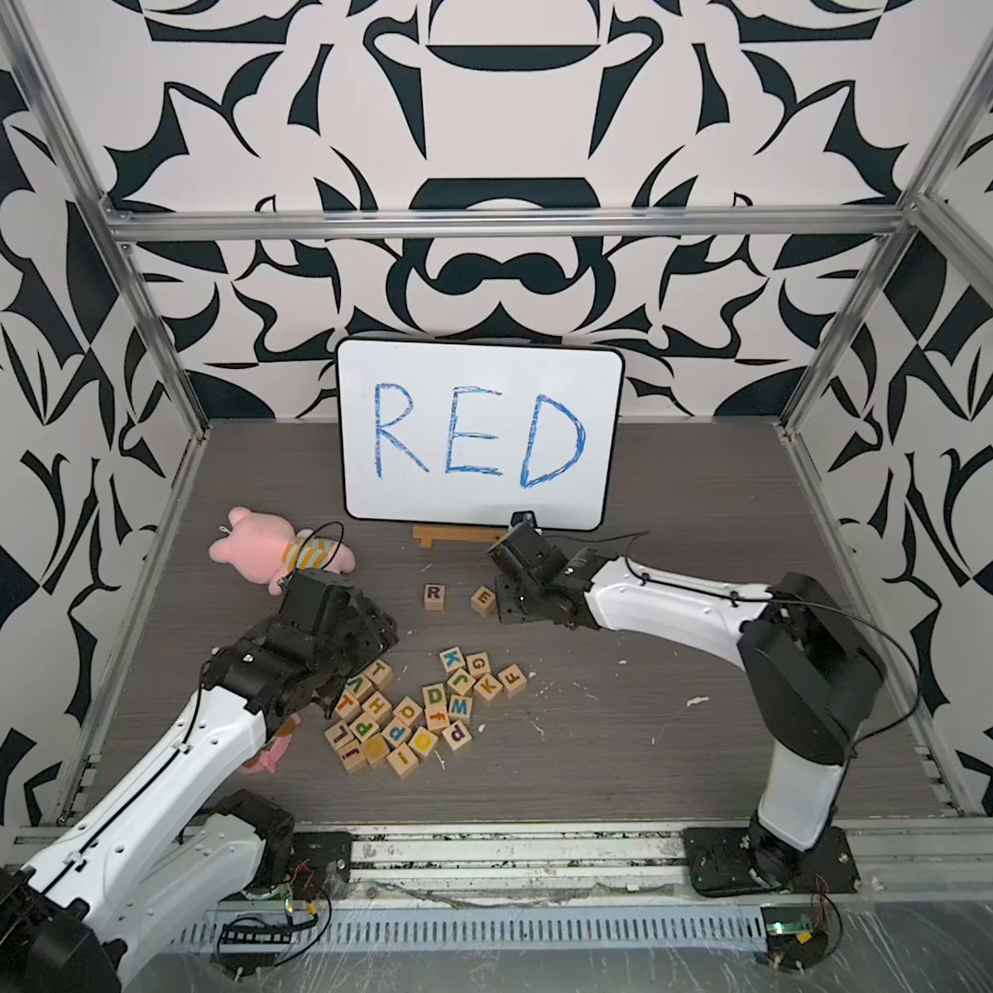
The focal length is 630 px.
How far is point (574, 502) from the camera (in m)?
0.988
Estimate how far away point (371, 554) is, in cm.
101.9
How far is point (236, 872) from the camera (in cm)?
60.9
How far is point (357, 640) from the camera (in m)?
0.732
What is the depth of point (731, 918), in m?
0.725
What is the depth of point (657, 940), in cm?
71.4
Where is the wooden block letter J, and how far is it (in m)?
(460, 682), 0.876 m
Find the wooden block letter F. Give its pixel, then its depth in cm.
(512, 678), 87.8 cm
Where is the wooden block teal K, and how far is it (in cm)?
(452, 658), 89.5 cm
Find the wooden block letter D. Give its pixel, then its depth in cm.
(435, 697), 86.1 cm
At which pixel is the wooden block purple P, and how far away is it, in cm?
(456, 735), 83.0 cm
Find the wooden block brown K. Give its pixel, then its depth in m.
(488, 686), 0.868 m
